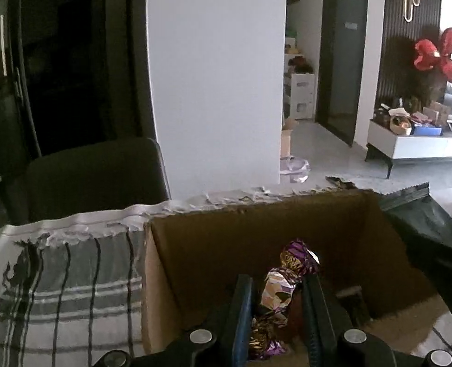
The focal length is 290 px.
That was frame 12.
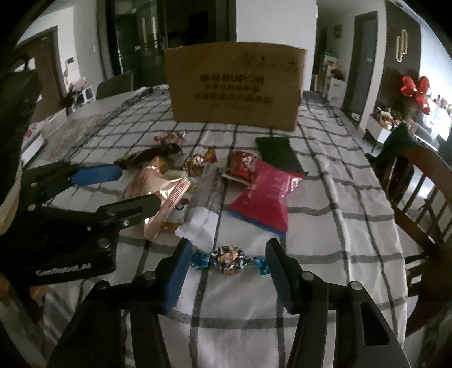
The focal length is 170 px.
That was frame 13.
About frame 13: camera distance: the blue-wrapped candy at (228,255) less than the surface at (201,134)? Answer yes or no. Yes
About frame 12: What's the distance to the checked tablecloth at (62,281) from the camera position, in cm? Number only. 38.2
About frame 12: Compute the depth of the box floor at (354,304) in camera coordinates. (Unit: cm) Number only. 29.1
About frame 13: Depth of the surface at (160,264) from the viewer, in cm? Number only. 8.1
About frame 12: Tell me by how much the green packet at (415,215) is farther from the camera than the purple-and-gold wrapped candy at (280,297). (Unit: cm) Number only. 3.2
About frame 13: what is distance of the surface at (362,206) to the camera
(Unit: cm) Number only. 16.2
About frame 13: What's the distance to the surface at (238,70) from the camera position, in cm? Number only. 21.3
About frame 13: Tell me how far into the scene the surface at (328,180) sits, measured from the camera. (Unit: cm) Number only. 18.2
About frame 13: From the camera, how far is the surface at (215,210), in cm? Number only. 15.5
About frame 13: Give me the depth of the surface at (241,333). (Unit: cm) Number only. 9.2
